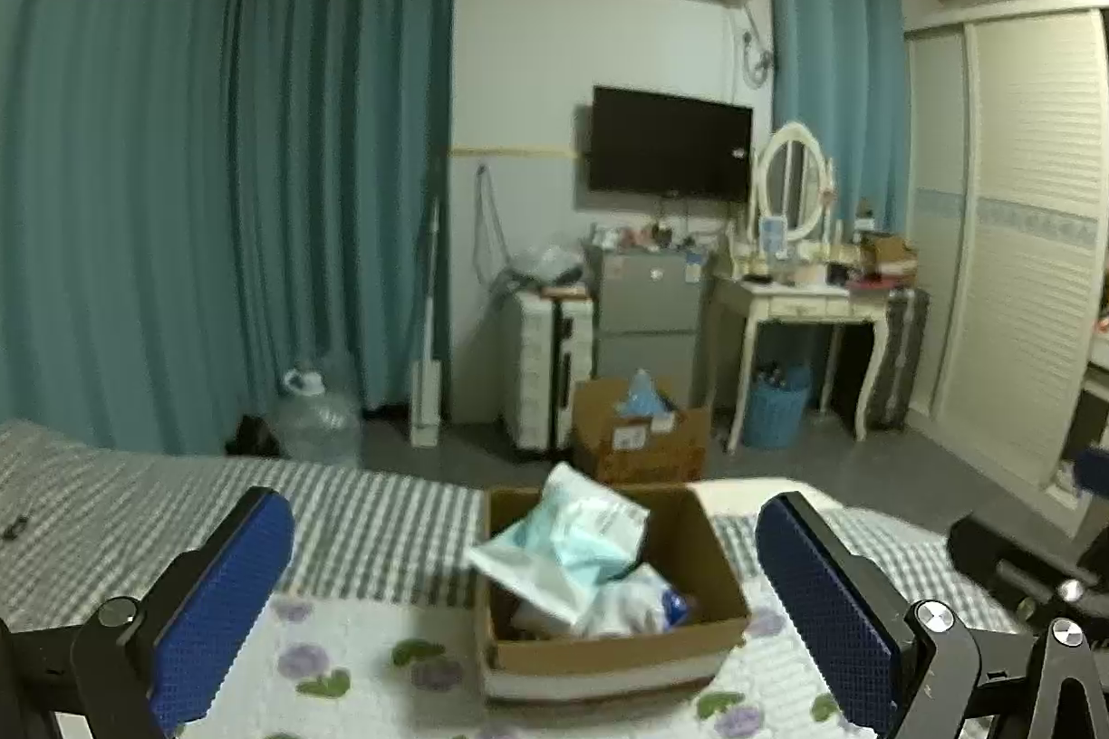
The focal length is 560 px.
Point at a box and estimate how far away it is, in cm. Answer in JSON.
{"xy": [618, 447], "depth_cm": 172.9}
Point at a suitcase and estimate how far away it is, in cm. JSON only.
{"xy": [905, 304], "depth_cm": 204.8}
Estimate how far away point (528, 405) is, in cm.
201.5
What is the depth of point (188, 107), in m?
1.59
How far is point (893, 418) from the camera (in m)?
2.22
